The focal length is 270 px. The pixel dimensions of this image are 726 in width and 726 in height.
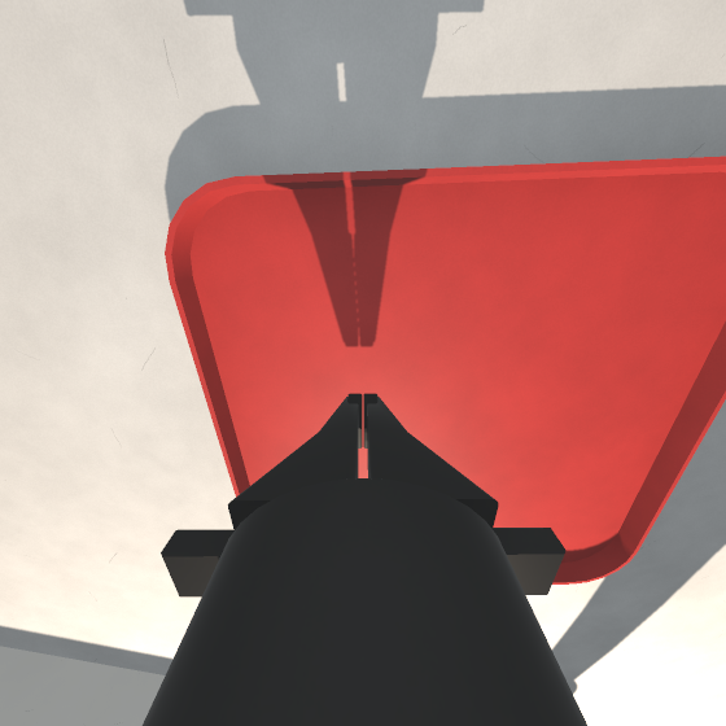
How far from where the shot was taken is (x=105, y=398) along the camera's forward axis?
150 millimetres

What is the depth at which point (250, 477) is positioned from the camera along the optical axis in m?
0.171

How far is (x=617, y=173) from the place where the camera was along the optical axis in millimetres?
103

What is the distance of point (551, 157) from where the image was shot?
108mm

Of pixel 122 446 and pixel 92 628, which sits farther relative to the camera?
pixel 92 628

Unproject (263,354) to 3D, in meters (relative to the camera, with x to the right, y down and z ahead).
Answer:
(-0.050, -0.004, 0.138)

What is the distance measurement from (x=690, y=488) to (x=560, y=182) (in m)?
0.222

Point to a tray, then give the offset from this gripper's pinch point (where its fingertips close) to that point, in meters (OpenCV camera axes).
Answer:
(472,327), offset (0.054, -0.036, 0.005)

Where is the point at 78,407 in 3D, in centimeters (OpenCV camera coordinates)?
(-16.0, 2.5, 15.3)

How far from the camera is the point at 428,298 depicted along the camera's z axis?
12.7cm

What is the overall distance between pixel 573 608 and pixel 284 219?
1.227 feet

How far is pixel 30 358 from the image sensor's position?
14.0 centimetres

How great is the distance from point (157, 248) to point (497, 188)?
5.78 inches

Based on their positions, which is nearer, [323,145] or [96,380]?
[323,145]

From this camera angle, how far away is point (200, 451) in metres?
0.166

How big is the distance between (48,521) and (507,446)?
0.312 m

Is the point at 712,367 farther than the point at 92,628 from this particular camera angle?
No

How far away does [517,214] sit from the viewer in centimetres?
11.4
